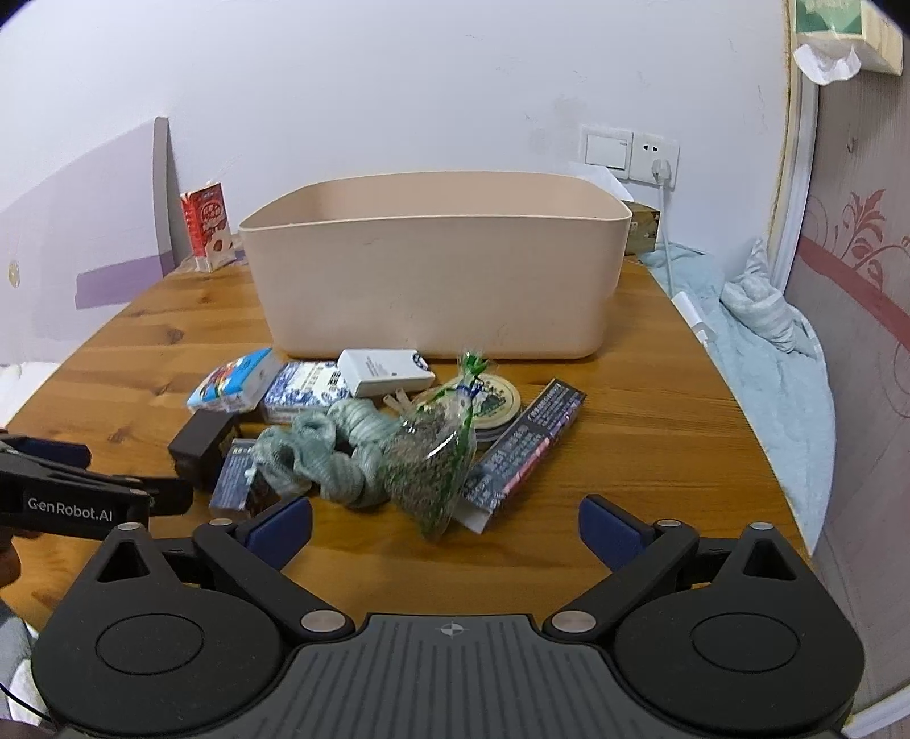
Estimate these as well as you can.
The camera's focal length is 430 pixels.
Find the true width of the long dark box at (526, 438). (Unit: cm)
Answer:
approx. 2.5 cm
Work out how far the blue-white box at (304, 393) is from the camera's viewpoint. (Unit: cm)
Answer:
approx. 26.9 cm
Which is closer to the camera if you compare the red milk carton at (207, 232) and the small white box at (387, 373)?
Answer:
the small white box
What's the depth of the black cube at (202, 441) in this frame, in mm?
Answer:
approx. 220 mm
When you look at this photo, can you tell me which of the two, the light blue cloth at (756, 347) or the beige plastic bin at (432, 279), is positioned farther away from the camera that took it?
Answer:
the light blue cloth
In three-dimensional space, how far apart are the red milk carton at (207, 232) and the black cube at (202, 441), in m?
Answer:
approx. 0.453 m
